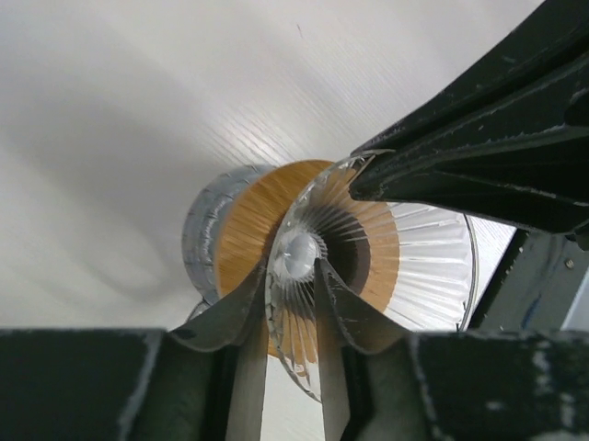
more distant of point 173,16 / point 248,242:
Point 173,16
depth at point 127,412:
0.03 m
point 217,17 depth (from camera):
0.26 m
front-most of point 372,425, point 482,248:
Point 372,425
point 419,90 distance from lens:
0.33 m
